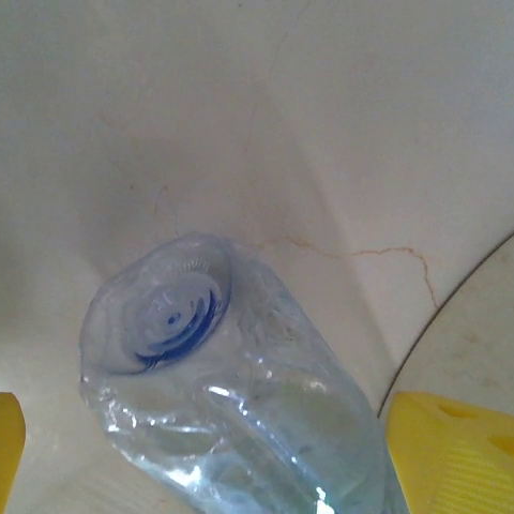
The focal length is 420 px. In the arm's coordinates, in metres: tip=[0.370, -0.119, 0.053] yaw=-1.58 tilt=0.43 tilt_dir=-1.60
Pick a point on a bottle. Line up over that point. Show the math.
Bottle: pixel (213, 382)
Going straight down, the gripper lands at: (174, 364)
Gap right in the picture ≈ 0.010 m
Gap up in the picture ≈ -0.008 m
Picture right, in the arm's axes = (cos(yaw), sin(yaw)) = (cos(-1.58), sin(-1.58)) = (-0.009, -1.000)
Picture up, in the arm's axes = (-sin(yaw), cos(yaw)) = (1.000, -0.009)
Move = gap right × picture right + gap up × picture up = 0.010 × (-0.009, -1.000) + (-0.008) × (1.000, -0.009) = (-0.008, -0.010) m
New position = tip + move = (0.370, -0.119) + (-0.008, -0.010) = (0.362, -0.129) m
Length of the move = √((-0.008)² + (-0.010)²) = 0.013 m
Lined up before moving (within 0.02 m)? 0.013 < 0.02, so yes
